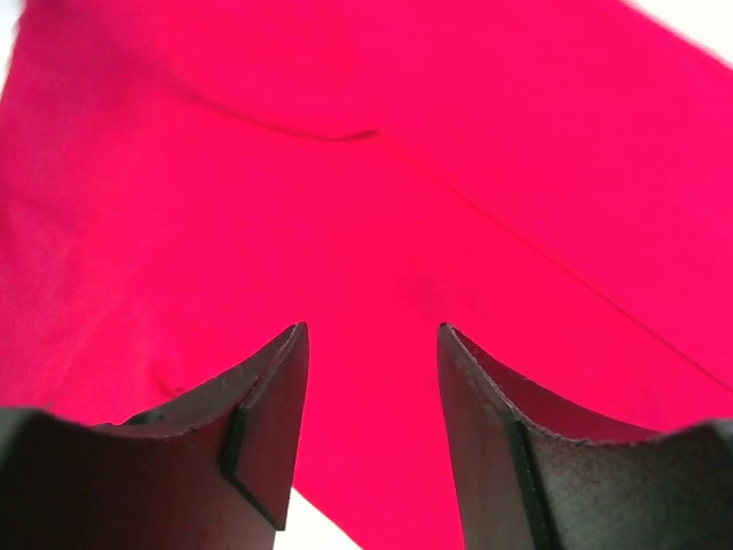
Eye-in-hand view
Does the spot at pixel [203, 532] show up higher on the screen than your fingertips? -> No
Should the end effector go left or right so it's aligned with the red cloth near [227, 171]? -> Left
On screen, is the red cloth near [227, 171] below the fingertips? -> No
